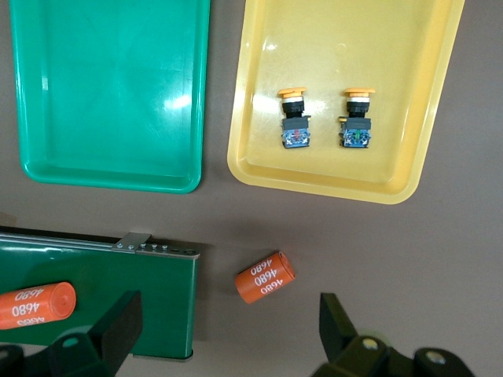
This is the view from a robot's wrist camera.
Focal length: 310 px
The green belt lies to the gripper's left.
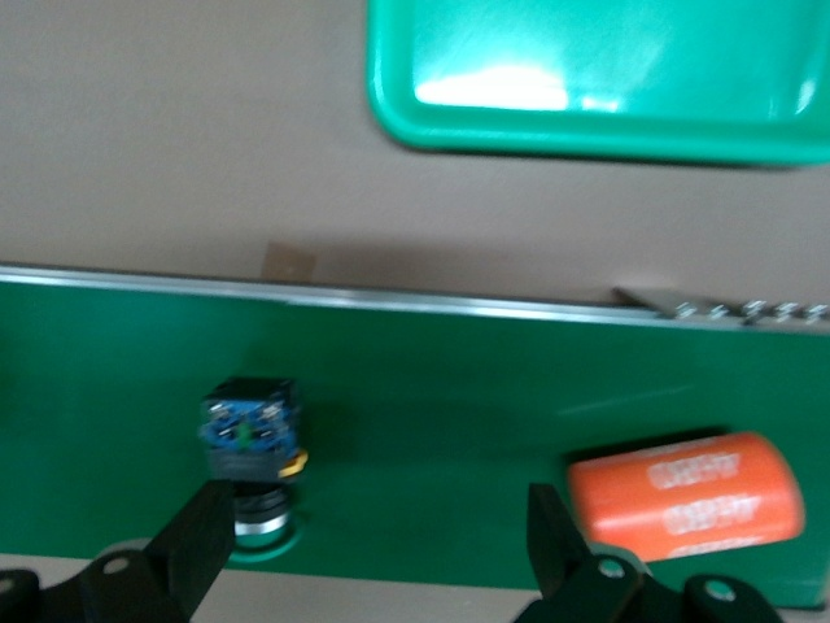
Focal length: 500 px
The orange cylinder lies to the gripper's right.
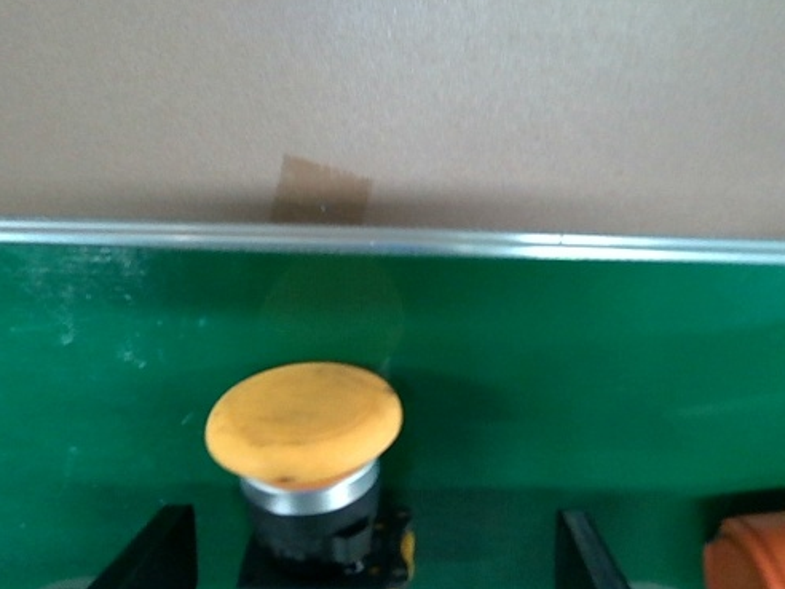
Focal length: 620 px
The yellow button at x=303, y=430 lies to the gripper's left.
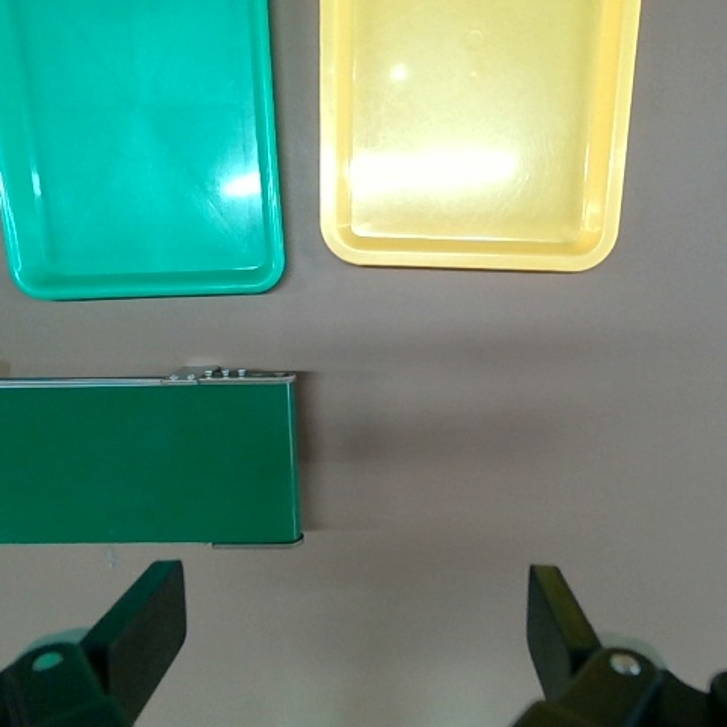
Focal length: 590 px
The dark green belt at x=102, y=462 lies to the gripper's left.
